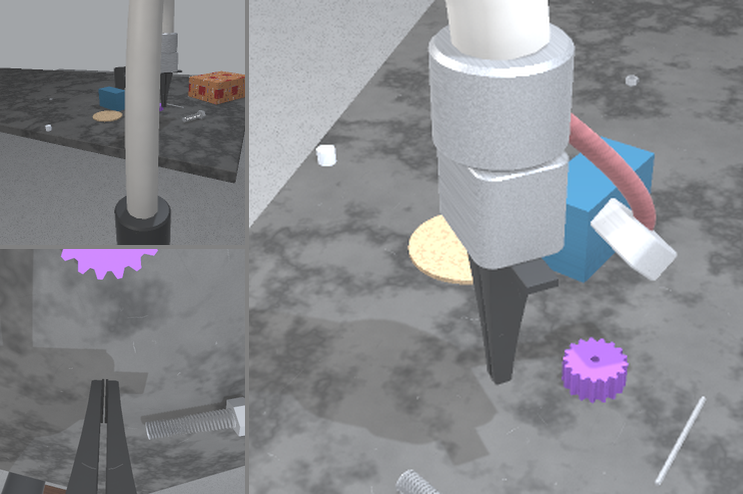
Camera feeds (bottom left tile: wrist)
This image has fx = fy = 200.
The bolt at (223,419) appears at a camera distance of 16.6 cm.
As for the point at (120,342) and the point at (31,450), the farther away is the point at (31,450).
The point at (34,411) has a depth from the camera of 18.1 cm.
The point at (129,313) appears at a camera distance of 11.6 cm.
